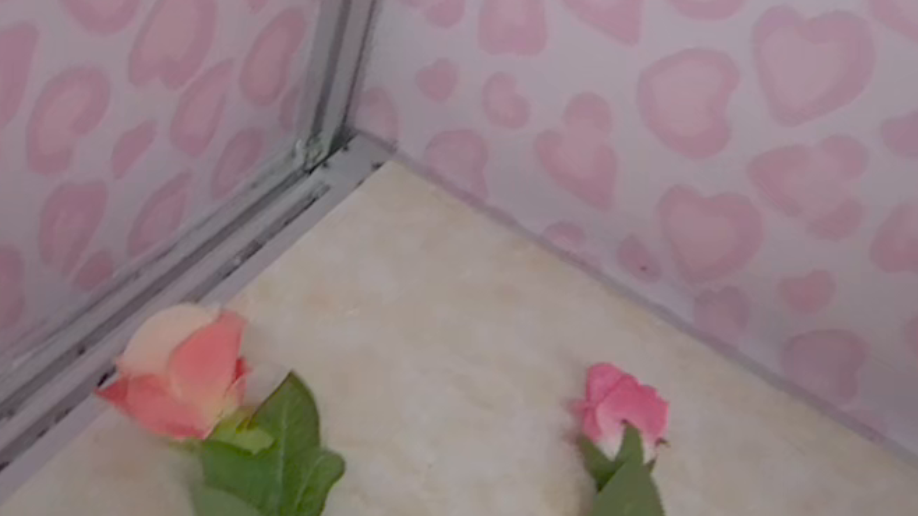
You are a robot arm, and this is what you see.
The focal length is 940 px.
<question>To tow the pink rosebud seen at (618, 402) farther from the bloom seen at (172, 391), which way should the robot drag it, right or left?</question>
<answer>right</answer>
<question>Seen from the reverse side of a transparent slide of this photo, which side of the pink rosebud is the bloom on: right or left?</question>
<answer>right</answer>
